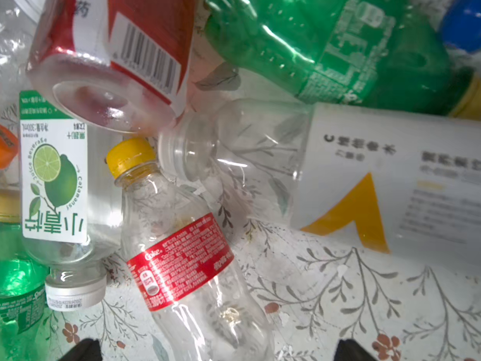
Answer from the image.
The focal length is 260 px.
If I draw an arrow from the gripper to the teal label seen at (341, 80), does it point right or left?
A) right
B) left
A
If the camera had to face away from the teal label seen at (341, 80), which way would it rotate, left or right?
A) right
B) left
B
Measuring x from the photo's centre, increasing to the right, is the green bottle seen at (338, 38)'s horizontal error positive or negative?
A) negative
B) positive
B
